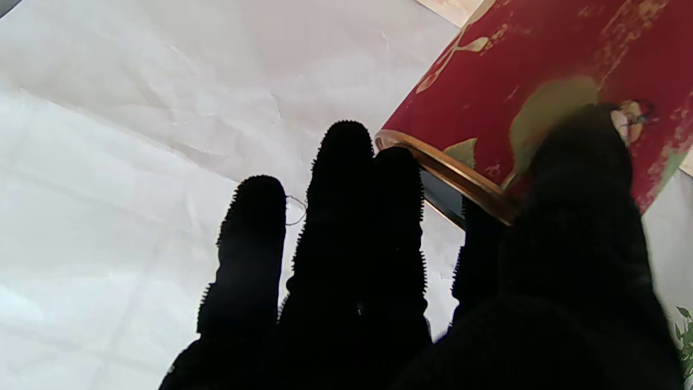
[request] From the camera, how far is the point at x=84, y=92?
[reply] 0.276 m.
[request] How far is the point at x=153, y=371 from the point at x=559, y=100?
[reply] 0.338 m.
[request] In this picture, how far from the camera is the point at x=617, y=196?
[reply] 0.070 m.
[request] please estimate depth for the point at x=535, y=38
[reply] 0.102 m.
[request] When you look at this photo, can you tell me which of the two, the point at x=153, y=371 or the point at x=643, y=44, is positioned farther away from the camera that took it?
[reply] The point at x=153, y=371.
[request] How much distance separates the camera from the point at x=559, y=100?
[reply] 0.095 m.
